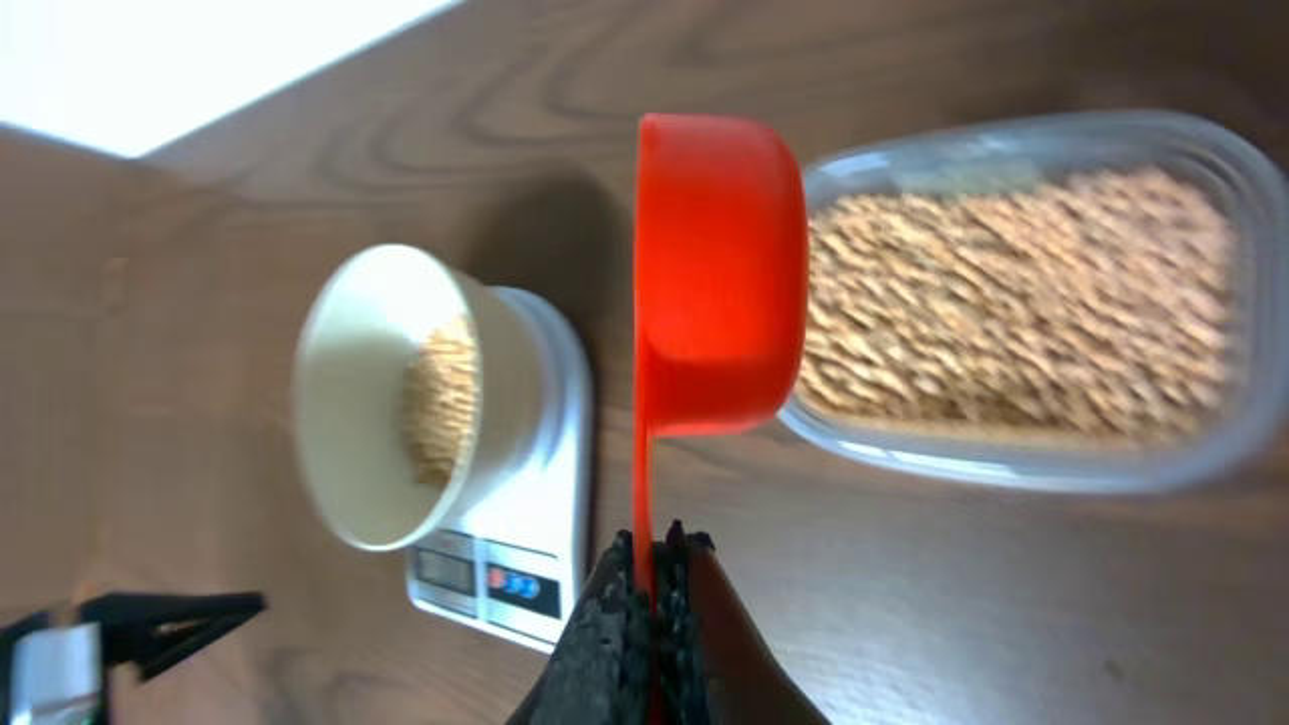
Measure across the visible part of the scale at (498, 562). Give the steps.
Real size ~ 20.7 cm
Opposite edges: (474, 626), (572, 330)
Size in pixels = sqrt((572 - 474)**2 + (626 - 330)**2) = 312 px
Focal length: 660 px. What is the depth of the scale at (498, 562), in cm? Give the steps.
Distance from the camera = focal length * real size / size in pixels = 660 * 20.7 / 312 = 43.8 cm
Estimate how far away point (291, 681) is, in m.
0.576
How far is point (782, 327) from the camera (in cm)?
10.5
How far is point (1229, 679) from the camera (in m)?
0.229
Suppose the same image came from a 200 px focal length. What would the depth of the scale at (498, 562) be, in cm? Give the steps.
Distance from the camera = focal length * real size / size in pixels = 200 * 20.7 / 312 = 13.3 cm
